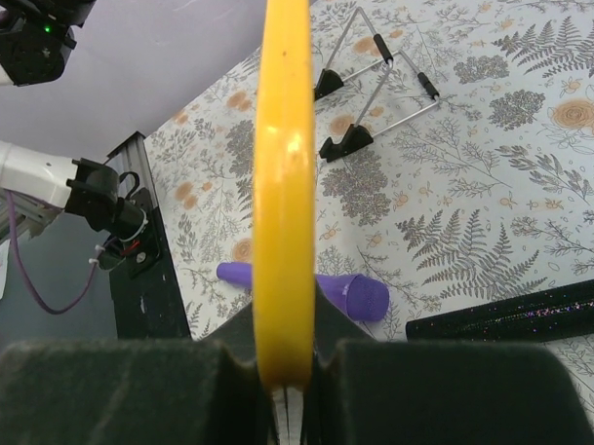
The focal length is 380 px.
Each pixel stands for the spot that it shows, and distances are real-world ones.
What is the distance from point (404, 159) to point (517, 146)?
0.127 meters

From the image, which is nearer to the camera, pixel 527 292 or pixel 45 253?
pixel 527 292

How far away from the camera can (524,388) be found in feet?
0.104

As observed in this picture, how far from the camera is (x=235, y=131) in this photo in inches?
27.67

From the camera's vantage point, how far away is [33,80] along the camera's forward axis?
1.396 feet

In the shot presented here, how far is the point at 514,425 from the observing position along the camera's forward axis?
0.030m

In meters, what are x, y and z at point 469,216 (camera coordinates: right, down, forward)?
(0.185, -0.006, 0.409)

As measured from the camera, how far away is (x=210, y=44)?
827 mm

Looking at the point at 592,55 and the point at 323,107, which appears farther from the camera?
the point at 323,107

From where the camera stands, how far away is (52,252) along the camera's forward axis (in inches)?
31.58

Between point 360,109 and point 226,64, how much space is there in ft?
1.413

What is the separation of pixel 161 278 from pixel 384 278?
35.3 centimetres

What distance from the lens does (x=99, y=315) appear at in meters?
0.618

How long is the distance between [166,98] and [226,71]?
0.151 metres

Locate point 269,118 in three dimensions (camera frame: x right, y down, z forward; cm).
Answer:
(-0.4, -1.7, 6.2)

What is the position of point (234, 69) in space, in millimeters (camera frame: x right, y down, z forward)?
(-135, -332, 831)

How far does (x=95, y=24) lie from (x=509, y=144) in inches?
29.37

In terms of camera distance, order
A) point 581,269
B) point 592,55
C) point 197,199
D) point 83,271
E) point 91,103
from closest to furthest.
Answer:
point 581,269 → point 592,55 → point 197,199 → point 83,271 → point 91,103

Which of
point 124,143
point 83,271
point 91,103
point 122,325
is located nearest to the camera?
point 122,325

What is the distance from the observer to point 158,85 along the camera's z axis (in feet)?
2.750

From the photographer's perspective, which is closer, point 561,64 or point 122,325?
point 561,64

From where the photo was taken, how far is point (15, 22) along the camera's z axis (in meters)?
0.392

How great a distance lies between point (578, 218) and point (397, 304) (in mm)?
188
